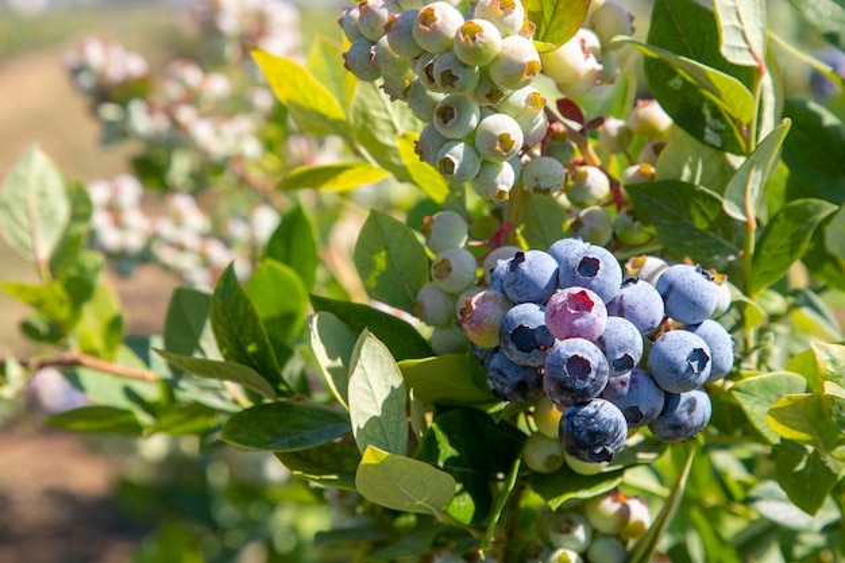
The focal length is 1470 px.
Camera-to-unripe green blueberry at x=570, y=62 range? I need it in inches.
14.1 inches

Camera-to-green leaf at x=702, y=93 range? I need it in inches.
15.0 inches

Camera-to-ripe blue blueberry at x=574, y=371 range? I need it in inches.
12.2 inches

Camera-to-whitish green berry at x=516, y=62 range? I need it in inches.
13.0 inches

